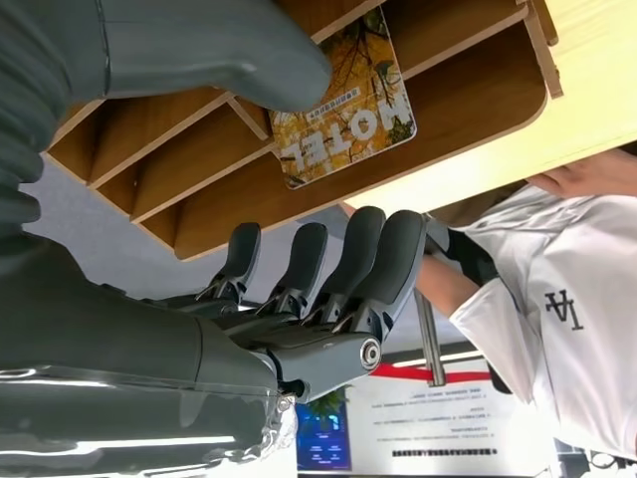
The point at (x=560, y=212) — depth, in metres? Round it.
0.68 m
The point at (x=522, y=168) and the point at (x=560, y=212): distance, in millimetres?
320 mm
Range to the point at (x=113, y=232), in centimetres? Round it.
204 cm
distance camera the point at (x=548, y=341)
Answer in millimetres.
706 mm
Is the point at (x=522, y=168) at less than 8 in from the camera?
no
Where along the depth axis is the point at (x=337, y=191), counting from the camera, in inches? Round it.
6 in
